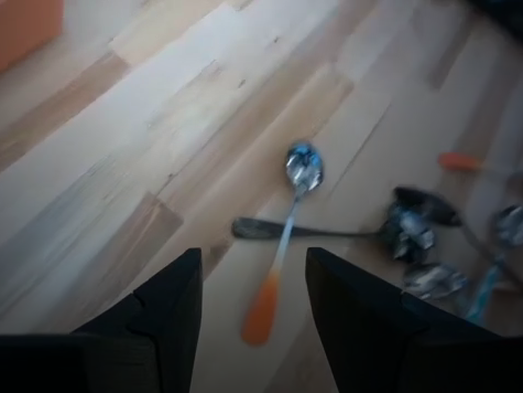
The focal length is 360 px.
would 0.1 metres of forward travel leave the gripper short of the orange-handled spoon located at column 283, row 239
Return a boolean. True
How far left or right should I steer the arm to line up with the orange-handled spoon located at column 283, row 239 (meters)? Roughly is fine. Right: 0.04 metres
